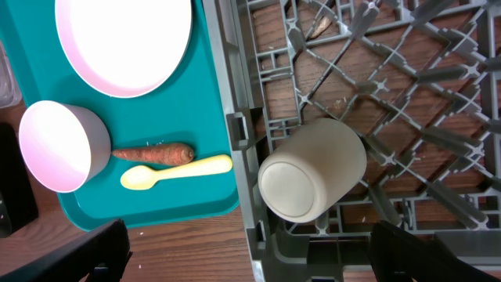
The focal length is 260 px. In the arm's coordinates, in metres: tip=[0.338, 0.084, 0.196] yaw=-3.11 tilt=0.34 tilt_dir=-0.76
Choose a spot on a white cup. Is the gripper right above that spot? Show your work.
White cup: pixel (311, 169)
Where the gripper would land: (279, 165)
Gap right in the picture ~ 0.023 m
Gap up in the picture ~ 0.000 m
Picture right, in the arm's axes = (cos(yaw), sin(yaw)) = (cos(-3.11), sin(-3.11)) = (-1.000, -0.032)
Picture up, in the arm's axes = (-sin(yaw), cos(yaw)) = (0.032, -1.000)
Move = gap right * picture right + gap up * picture up = 0.023 * (-1.000, -0.032) + 0.000 * (0.032, -1.000) = (-0.023, -0.001) m
New position = tip + move = (0.338, 0.084) + (-0.023, -0.001) = (0.315, 0.083) m
Length of the move = sqrt((-0.023)**2 + (-0.001)**2) = 0.023 m
Lined up (within 0.02 m)? 0.023 >= 0.02, so no
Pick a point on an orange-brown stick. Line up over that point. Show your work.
Orange-brown stick: pixel (174, 153)
Where the gripper would land: (279, 165)
Gap right in the picture ~ -0.134 m
Gap up in the picture ~ -0.022 m (measured in the arm's xy plane; from this camera angle, the point appears above the landing spot)
Picture right, in the arm's axes = (cos(yaw), sin(yaw)) = (cos(-3.11), sin(-3.11)) = (-1.000, -0.032)
Picture up, in the arm's axes = (-sin(yaw), cos(yaw)) = (0.032, -1.000)
Move = gap right * picture right + gap up * picture up = -0.134 * (-1.000, -0.032) + (-0.022) * (0.032, -1.000) = (0.133, 0.026) m
New position = tip + move = (0.338, 0.084) + (0.133, 0.026) = (0.471, 0.110) m
Length of the move = sqrt(0.133**2 + 0.026**2) = 0.136 m
Lined up already (within 0.02 m)? 0.136 >= 0.02, so no
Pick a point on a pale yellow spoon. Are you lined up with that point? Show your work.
Pale yellow spoon: pixel (139, 178)
Where the gripper would land: (279, 165)
Gap right in the picture ~ -0.196 m
Gap up in the picture ~ -0.063 m
Picture right, in the arm's axes = (cos(yaw), sin(yaw)) = (cos(-3.11), sin(-3.11)) = (-1.000, -0.032)
Picture up, in the arm's axes = (-sin(yaw), cos(yaw)) = (0.032, -1.000)
Move = gap right * picture right + gap up * picture up = -0.196 * (-1.000, -0.032) + (-0.063) * (0.032, -1.000) = (0.194, 0.069) m
New position = tip + move = (0.338, 0.084) + (0.194, 0.069) = (0.532, 0.153) m
Length of the move = sqrt(0.194**2 + 0.069**2) = 0.206 m
Lined up (within 0.02 m)? 0.206 >= 0.02, so no
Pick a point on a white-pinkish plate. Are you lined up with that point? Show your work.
White-pinkish plate: pixel (124, 37)
Where the gripper would land: (279, 165)
Gap right in the picture ~ -0.211 m
Gap up in the picture ~ 0.117 m
Picture right, in the arm's axes = (cos(yaw), sin(yaw)) = (cos(-3.11), sin(-3.11)) = (-1.000, -0.032)
Picture up, in the arm's axes = (-sin(yaw), cos(yaw)) = (0.032, -1.000)
Move = gap right * picture right + gap up * picture up = -0.211 * (-1.000, -0.032) + 0.117 * (0.032, -1.000) = (0.215, -0.110) m
New position = tip + move = (0.338, 0.084) + (0.215, -0.110) = (0.553, -0.026) m
Length of the move = sqrt(0.215**2 + (-0.110)**2) = 0.242 m
Lined up (within 0.02 m)? 0.242 >= 0.02, so no
